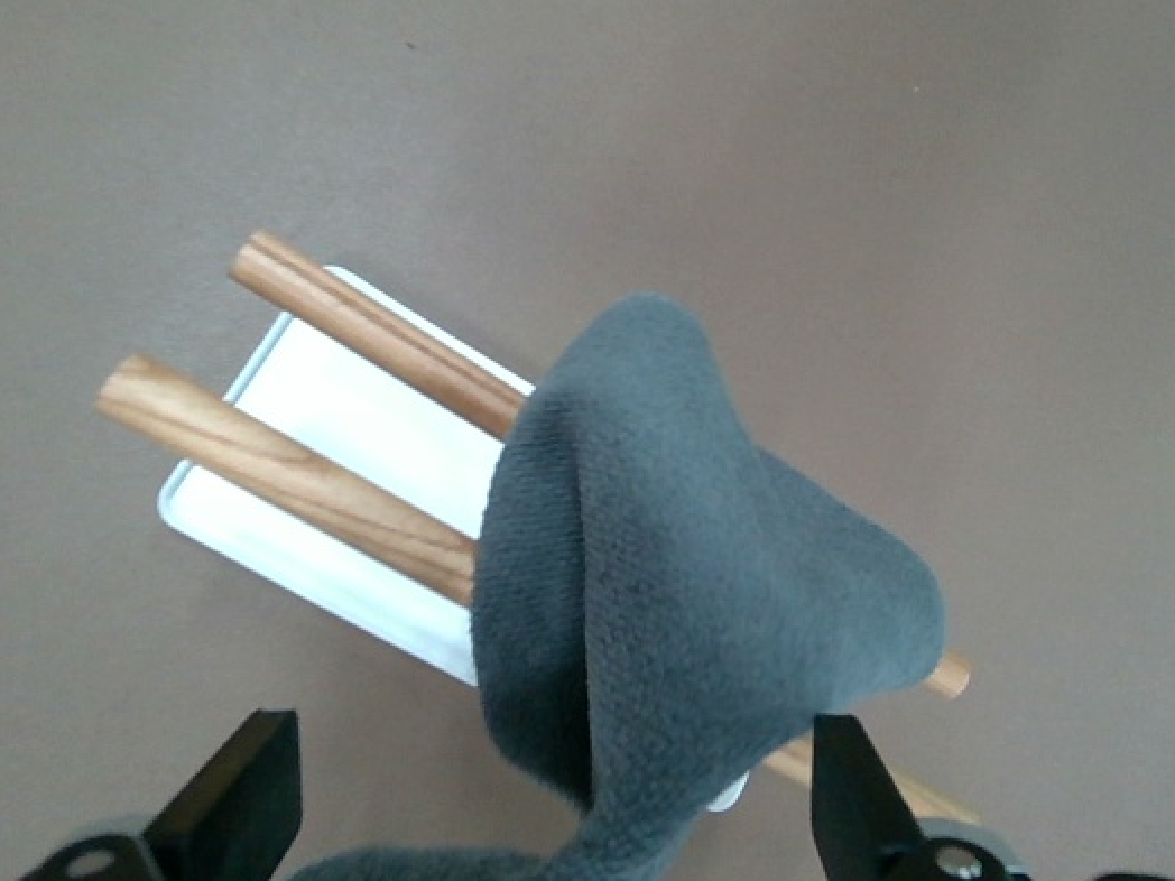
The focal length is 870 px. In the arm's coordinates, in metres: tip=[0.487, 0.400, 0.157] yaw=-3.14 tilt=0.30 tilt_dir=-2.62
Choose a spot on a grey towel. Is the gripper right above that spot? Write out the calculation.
Grey towel: pixel (680, 601)
Going straight down, the gripper lands at: (560, 729)
Error right in the image ≈ 0.014 m
Error up in the image ≈ 0.028 m
Image right, in the arm's axes = (cos(yaw), sin(yaw)) = (cos(-3.14), sin(-3.14)) = (-1.000, -0.002)
Image up, in the arm's axes = (-sin(yaw), cos(yaw)) = (0.002, -1.000)
Move = error right * image right + error up * image up = 0.014 * (-1.000, -0.002) + 0.028 * (0.002, -1.000) = (-0.014, -0.028) m
New position = tip + move = (0.487, 0.400) + (-0.014, -0.028) = (0.473, 0.372) m
Distance to move = sqrt((-0.014)^2 + (-0.028)^2) = 0.031 m
Lined up (within 0.02 m)? 0.031 >= 0.02, so no
